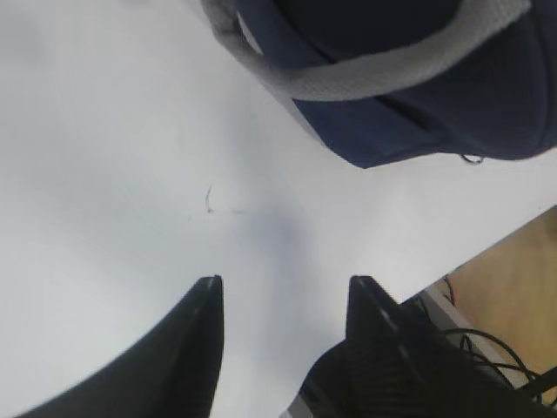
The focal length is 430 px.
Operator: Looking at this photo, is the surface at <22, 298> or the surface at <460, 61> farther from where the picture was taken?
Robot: the surface at <22, 298>
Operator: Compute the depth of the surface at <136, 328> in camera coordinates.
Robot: around 30.5 centimeters
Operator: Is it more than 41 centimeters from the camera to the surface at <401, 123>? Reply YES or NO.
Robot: NO
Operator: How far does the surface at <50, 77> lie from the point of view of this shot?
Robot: around 28.2 centimeters
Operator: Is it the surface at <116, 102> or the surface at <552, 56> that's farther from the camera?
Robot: the surface at <116, 102>
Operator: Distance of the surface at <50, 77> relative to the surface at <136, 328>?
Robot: around 18.0 centimeters
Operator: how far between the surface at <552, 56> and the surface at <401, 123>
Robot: around 10.4 centimeters
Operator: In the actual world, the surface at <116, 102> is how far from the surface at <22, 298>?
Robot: around 14.5 centimeters
